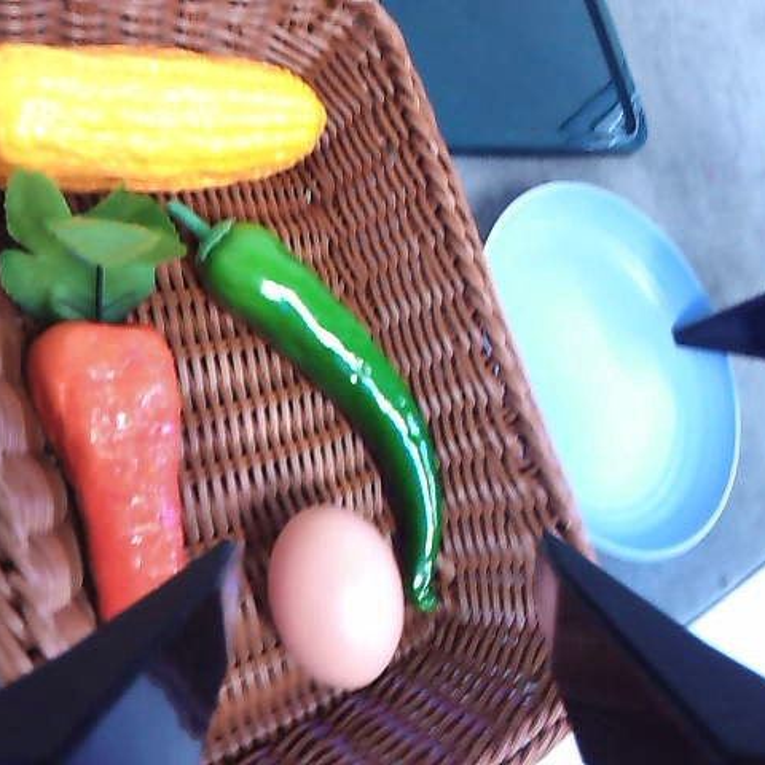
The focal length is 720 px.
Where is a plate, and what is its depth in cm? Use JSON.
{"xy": [595, 287], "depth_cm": 43.0}
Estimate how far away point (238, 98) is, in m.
0.254
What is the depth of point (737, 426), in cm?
42.7
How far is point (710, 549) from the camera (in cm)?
42.9
